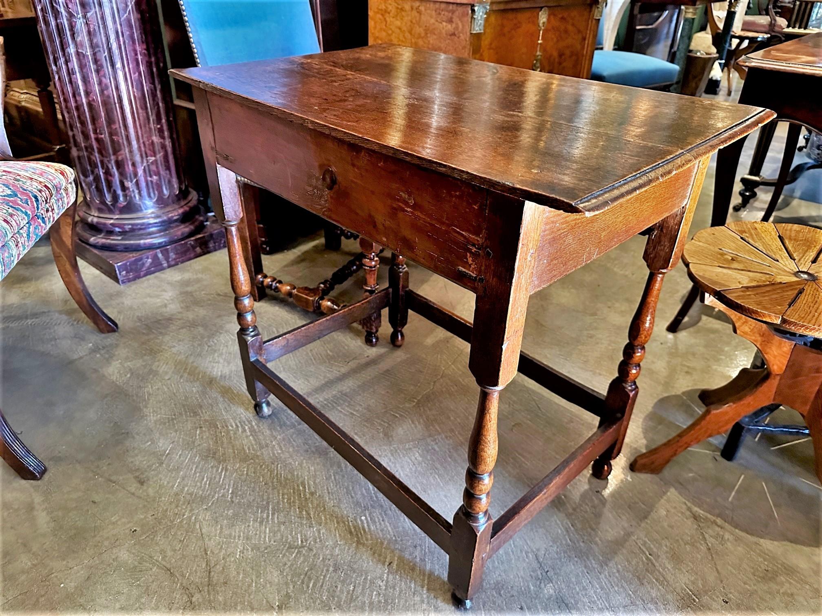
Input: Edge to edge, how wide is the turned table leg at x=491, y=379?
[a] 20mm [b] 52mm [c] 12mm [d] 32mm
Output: b
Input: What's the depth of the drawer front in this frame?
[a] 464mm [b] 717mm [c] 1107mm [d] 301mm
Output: c
